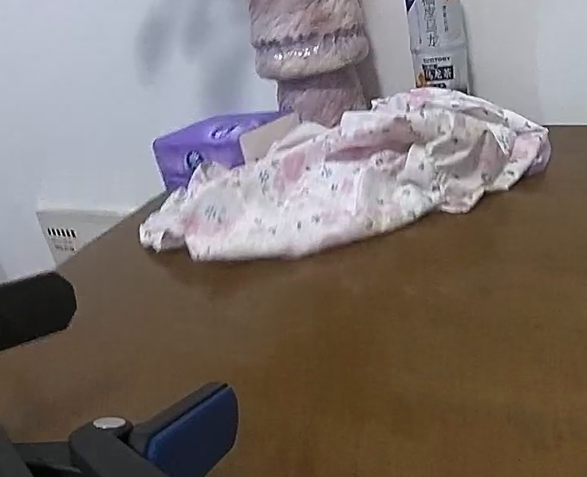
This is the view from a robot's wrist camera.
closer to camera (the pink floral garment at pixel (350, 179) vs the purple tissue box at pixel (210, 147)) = The pink floral garment
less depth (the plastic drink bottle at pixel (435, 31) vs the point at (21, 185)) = The plastic drink bottle at pixel (435, 31)
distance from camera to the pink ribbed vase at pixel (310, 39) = 63 centimeters
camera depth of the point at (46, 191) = 132 centimeters
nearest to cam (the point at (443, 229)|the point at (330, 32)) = The point at (443, 229)
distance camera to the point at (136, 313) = 45 centimeters
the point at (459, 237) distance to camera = 43 centimeters
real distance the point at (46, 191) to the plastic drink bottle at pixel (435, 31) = 104 centimeters
